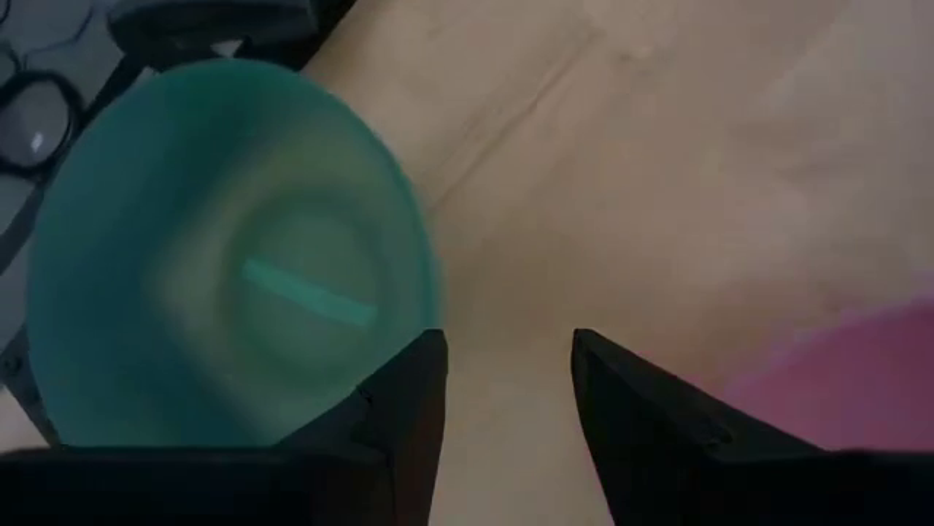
Horizontal move in the image needed to bring the pink bowl seen at (x=863, y=364) to the green bowl seen at (x=219, y=247): left.
The answer for where the green bowl seen at (x=219, y=247) is vertically in the image relative to the pink bowl seen at (x=863, y=364) is up.
